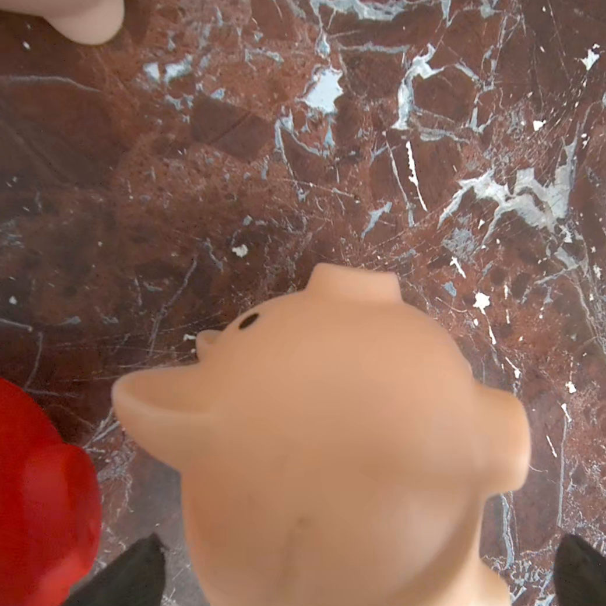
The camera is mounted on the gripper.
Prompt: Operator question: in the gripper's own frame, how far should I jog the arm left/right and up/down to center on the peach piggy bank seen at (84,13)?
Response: 9.6 cm left, 12.1 cm up

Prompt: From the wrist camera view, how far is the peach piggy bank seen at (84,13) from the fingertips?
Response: 18.8 cm

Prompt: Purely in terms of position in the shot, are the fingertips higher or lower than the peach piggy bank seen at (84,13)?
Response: lower

